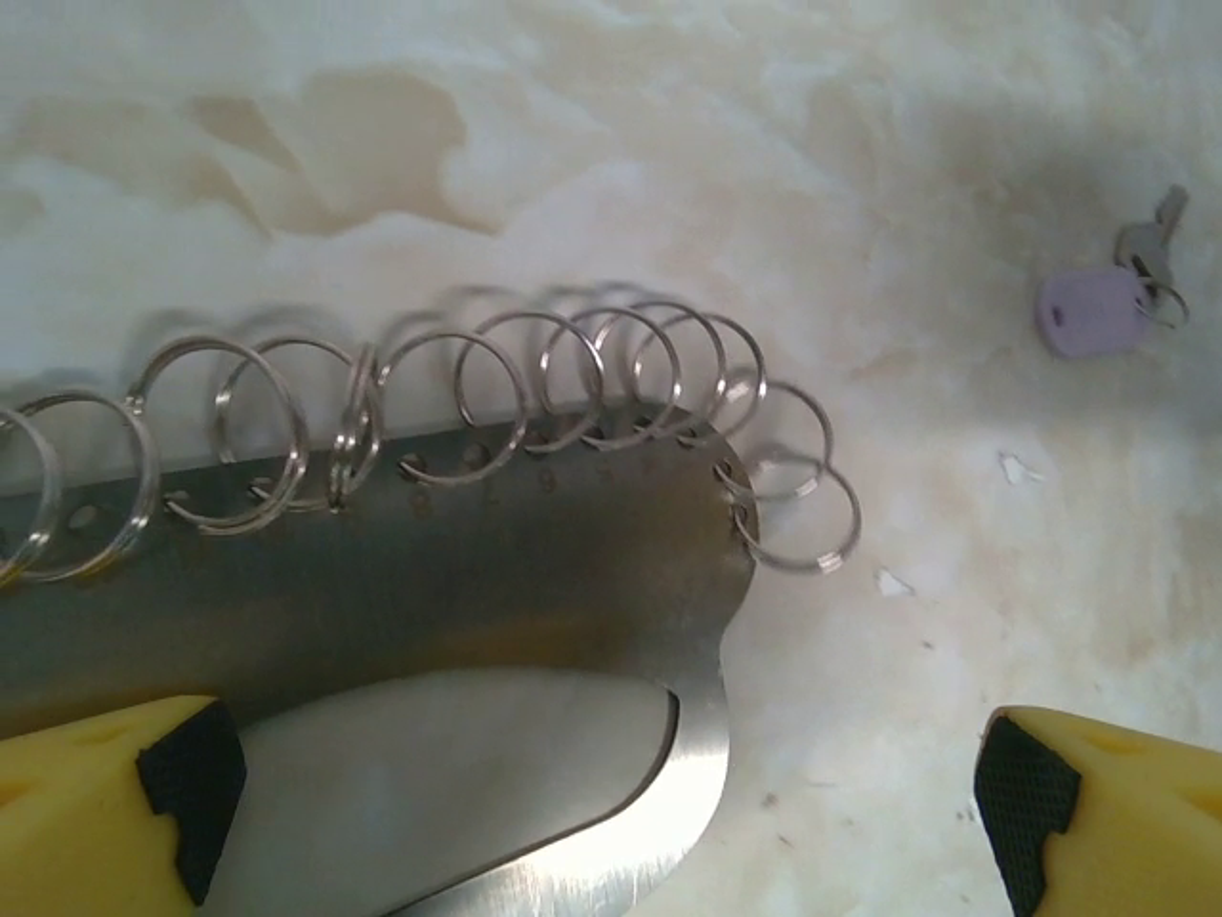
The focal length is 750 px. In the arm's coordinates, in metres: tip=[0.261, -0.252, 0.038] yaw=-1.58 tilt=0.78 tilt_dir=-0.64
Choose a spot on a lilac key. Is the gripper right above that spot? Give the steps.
Lilac key: at (1089, 310)
Going straight down, the gripper lands at: (522, 709)
Error right in the picture ~ 0.159 m
Error up in the picture ~ 0.091 m
Picture right, in the arm's axes = (cos(yaw), sin(yaw)) = (cos(-1.58), sin(-1.58)) = (-0.009, -1.000)
Picture up, in the arm's axes = (-sin(yaw), cos(yaw)) = (1.000, -0.009)
Move = error right * picture right + error up * picture up = 0.159 * (-0.009, -1.000) + 0.091 * (1.000, -0.009) = (0.090, -0.160) m
Target = tip + move = (0.261, -0.252) + (0.090, -0.160) = (0.351, -0.412) m
Distance to move = sqrt(0.090**2 + (-0.160)**2) = 0.184 m
Lined up (within 0.02 m)? 0.184 >= 0.02, so no
